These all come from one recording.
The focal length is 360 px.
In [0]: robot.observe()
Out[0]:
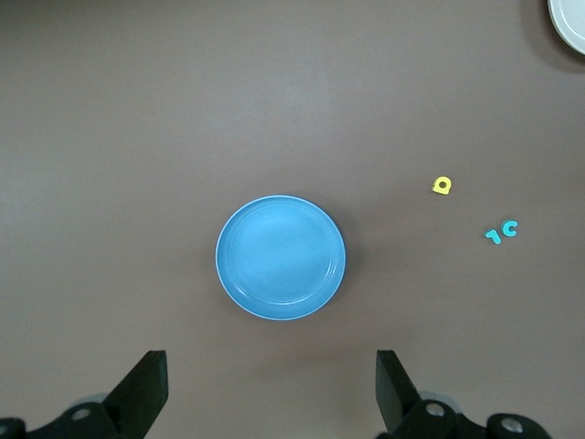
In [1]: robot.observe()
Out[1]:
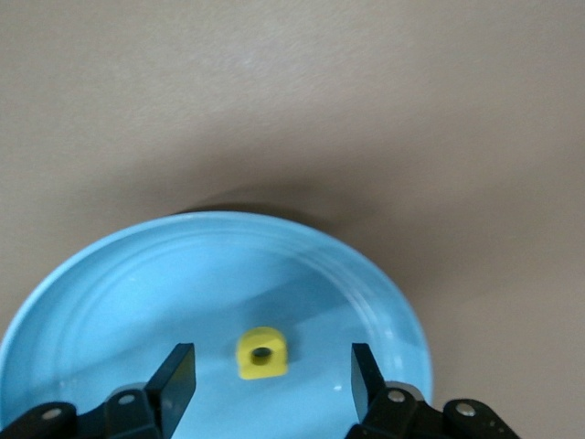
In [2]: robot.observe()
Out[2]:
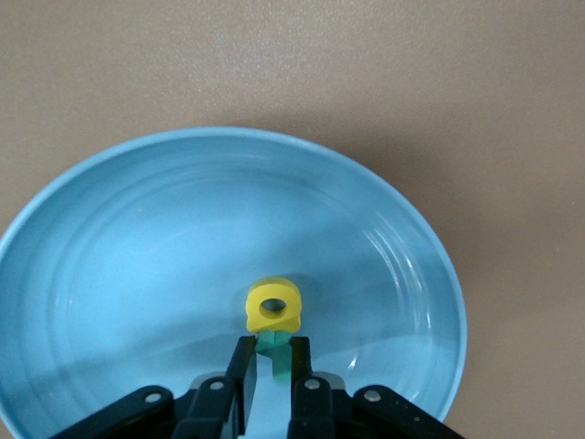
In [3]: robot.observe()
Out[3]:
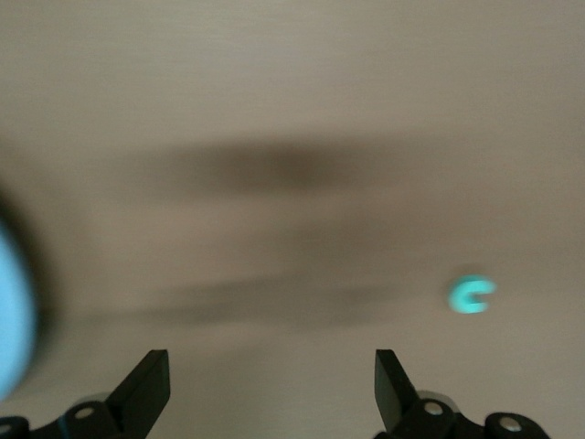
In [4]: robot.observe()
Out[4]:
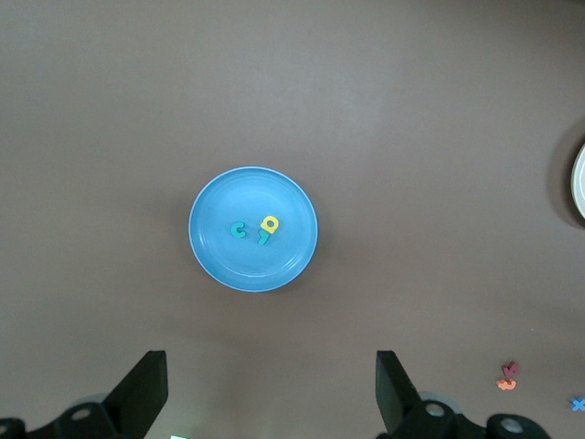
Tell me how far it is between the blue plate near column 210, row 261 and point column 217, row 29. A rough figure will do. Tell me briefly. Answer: Estimated: 346mm.
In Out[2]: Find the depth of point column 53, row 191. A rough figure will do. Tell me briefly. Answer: Approximately 120mm.
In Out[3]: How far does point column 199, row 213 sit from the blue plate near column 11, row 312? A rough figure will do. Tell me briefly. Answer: Around 117mm, point to point.
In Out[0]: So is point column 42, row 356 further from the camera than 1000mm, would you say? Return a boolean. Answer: False
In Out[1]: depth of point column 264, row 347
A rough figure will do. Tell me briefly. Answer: It's about 176mm away.
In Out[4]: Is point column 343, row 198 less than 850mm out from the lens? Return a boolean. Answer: True
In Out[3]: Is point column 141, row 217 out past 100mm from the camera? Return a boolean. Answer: True
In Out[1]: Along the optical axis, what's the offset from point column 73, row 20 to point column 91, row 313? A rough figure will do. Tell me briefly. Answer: Around 25mm deeper.
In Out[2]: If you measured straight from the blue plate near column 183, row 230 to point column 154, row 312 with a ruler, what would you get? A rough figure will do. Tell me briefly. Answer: I get 43mm.
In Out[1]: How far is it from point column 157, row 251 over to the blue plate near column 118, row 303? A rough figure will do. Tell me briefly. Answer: My estimate is 33mm.
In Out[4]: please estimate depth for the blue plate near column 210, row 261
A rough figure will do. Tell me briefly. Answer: The depth is 568mm.
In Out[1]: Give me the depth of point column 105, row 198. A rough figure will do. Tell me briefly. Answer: Roughly 157mm.
